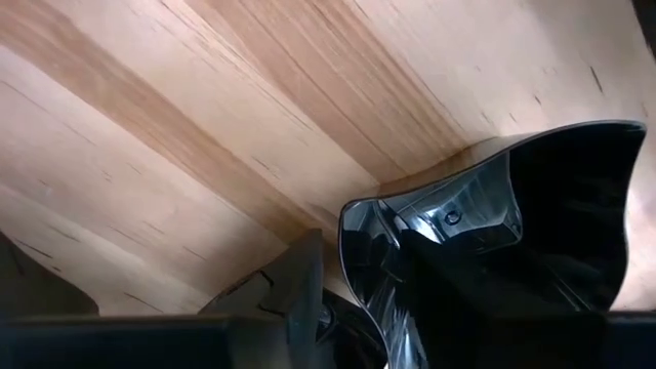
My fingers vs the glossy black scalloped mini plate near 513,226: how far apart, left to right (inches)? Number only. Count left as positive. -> -2.1
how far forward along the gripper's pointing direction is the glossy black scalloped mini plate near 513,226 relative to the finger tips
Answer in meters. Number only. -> 0.009
